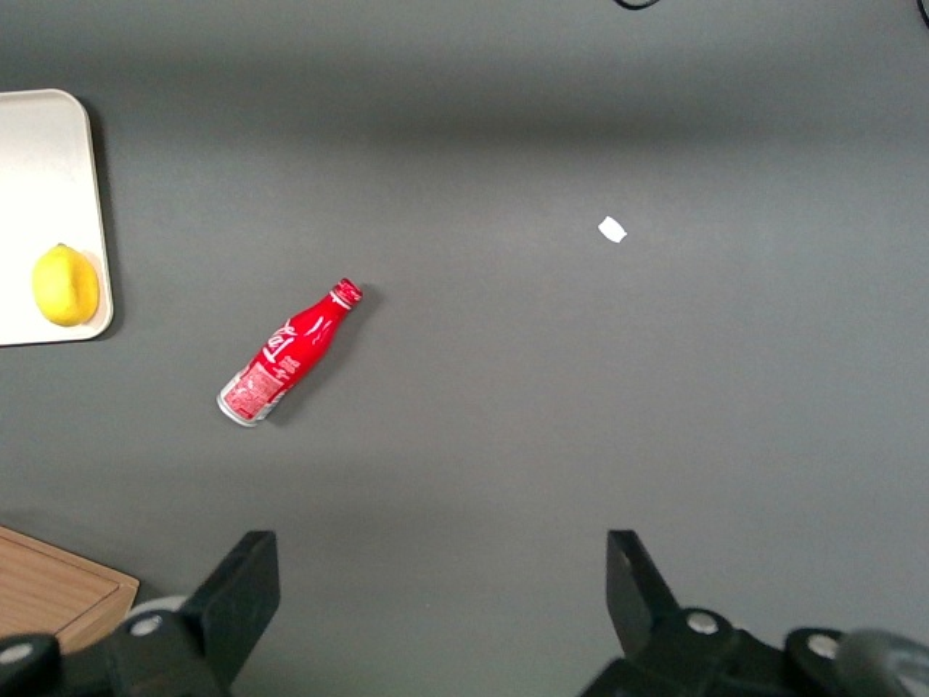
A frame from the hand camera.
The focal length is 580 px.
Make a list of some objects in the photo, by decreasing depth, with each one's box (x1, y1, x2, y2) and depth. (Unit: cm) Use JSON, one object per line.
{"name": "white paper piece", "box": [598, 216, 627, 242], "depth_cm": 57.9}
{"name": "red bottle", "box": [216, 279, 363, 427], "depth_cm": 54.7}

